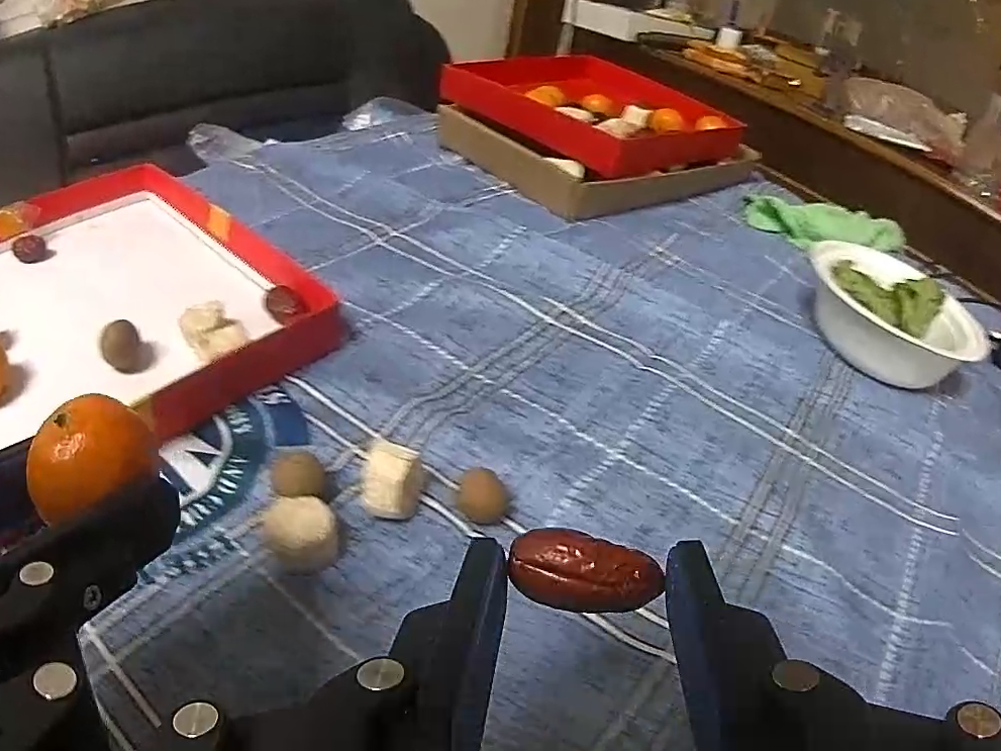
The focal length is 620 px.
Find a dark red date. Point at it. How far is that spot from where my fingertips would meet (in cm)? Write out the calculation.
Where the fingertips would meet: pixel (587, 582), depth ~ 12.9 cm
Dark red date: pixel (587, 569), depth ~ 11.7 cm
Forward = object depth - fingertip depth = 11.7 - 12.9 = -1.2 cm
Right of the fingertips ~ 0.0 cm
Down from the fingertips ~ -0.6 cm
Distance = sqrt(forward**2 + right**2 + down**2) = sqrt((-1.2)**2 + 0.0**2 + (-0.6)**2) = 1.3 cm
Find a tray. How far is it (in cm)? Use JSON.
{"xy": [309, 330], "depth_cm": 28.6}
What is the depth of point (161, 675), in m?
0.161
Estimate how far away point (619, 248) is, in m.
0.469
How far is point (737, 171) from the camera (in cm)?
63.5
